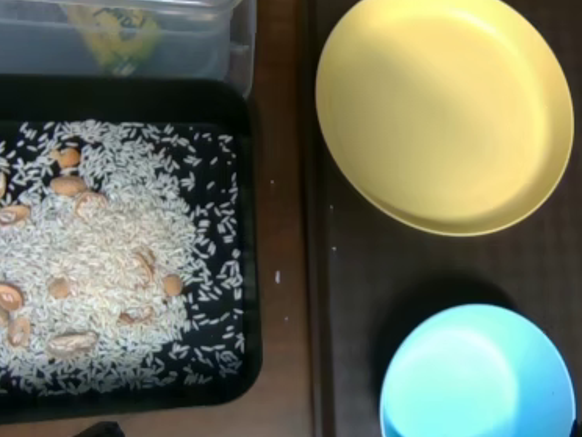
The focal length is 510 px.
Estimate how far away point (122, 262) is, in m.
0.304
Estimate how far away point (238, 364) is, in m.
0.310
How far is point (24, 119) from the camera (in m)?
0.306
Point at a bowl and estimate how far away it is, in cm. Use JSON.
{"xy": [476, 392], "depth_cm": 32.7}
